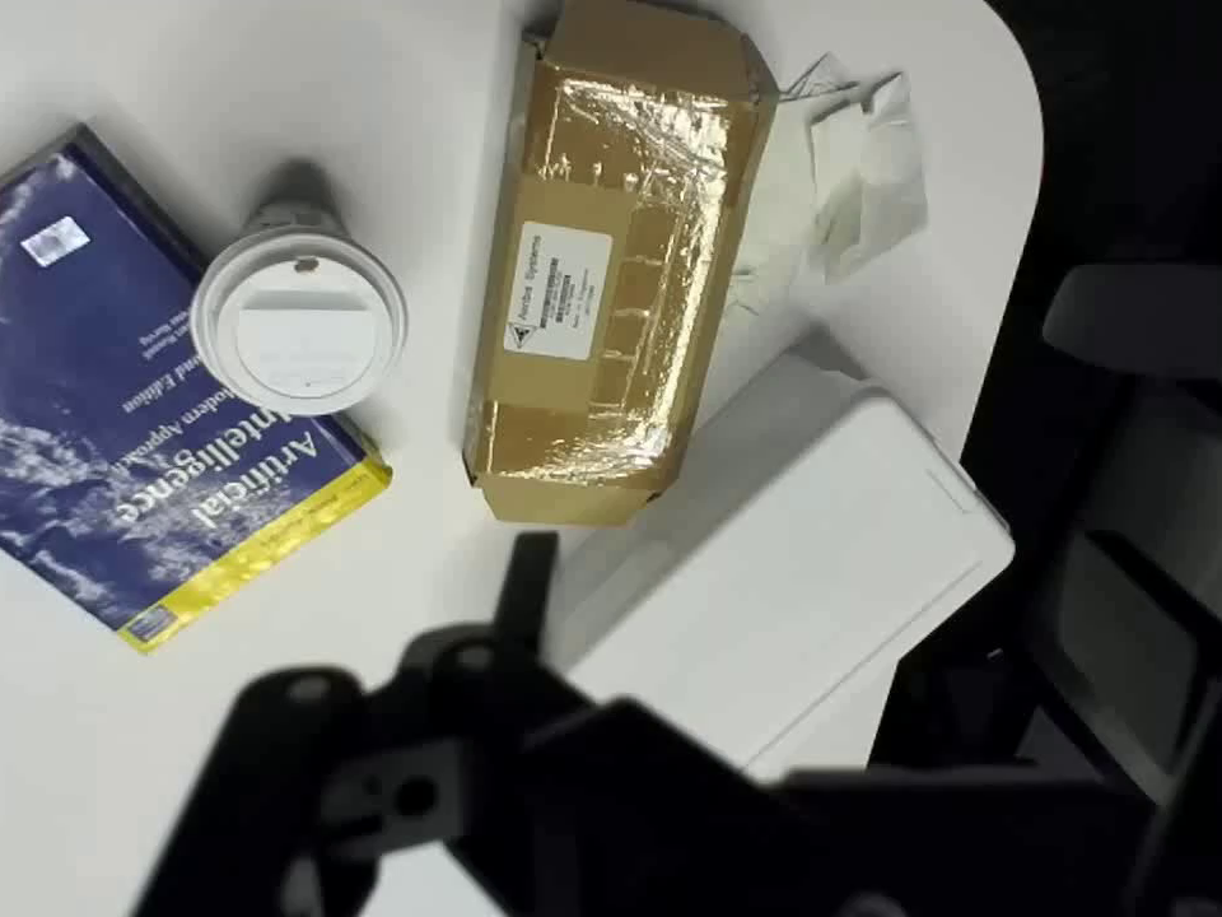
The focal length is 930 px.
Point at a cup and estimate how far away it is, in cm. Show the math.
Location: (298, 324)
Edge pixels: (226, 248), (372, 394)
Size in pixels = √((372 - 226)² + (394 - 248)²) = 206 px
Physical size ≈ 9.0 cm
Depth = focal length · physical size / size in pixels = 930 · 9.0 / 206 = 40.6 cm
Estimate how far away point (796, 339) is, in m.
0.66
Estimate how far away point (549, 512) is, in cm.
60.1
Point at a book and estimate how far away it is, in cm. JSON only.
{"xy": [79, 419], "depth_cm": 49.6}
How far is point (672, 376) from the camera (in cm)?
56.8
